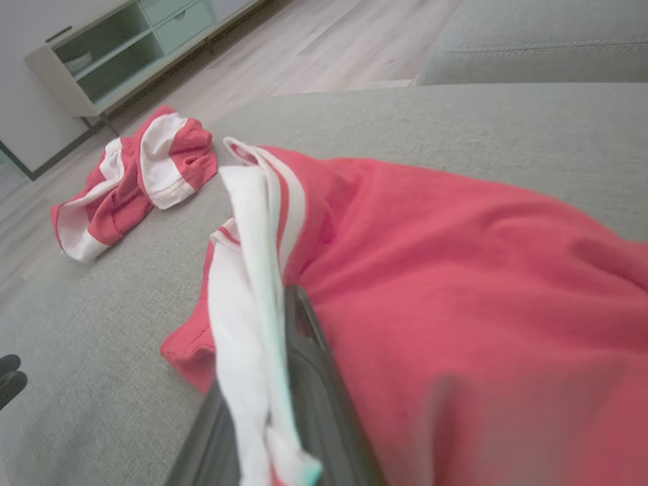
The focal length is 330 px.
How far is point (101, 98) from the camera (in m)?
1.827
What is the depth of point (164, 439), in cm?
17.6
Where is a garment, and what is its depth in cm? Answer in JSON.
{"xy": [156, 166], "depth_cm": 32.0}
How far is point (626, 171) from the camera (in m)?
0.162
